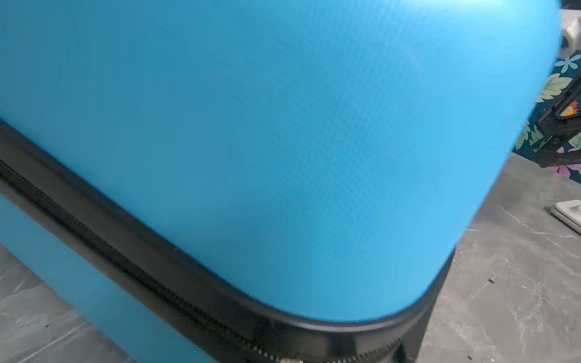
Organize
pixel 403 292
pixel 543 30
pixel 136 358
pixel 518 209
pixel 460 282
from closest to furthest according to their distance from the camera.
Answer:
1. pixel 543 30
2. pixel 403 292
3. pixel 136 358
4. pixel 460 282
5. pixel 518 209

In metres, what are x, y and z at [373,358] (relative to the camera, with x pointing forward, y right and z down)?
(0.094, 0.026, 0.051)

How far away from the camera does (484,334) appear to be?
0.771ft

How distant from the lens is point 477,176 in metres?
0.07

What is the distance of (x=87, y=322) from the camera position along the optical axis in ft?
0.65

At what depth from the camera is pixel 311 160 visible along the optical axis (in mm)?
63

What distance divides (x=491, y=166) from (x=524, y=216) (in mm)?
418

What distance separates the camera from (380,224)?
69 mm

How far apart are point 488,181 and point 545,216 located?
443 mm

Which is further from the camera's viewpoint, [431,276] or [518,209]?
[518,209]

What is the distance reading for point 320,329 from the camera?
0.08m

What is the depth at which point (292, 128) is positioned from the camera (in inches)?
2.42

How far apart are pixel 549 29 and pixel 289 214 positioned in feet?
0.21

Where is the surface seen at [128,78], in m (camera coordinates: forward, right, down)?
(0.075, -0.036, -0.022)

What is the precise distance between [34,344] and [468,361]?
27.6 centimetres

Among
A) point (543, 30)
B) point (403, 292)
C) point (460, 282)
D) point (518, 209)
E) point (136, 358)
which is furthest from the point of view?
point (518, 209)

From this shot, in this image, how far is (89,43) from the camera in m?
0.08

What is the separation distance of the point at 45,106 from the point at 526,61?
0.396 ft

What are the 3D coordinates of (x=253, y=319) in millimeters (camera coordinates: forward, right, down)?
(86, -10, 36)

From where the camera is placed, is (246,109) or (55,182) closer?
(246,109)

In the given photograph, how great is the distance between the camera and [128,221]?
3.74 inches

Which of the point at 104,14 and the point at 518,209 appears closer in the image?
the point at 104,14

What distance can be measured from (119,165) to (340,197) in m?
0.06
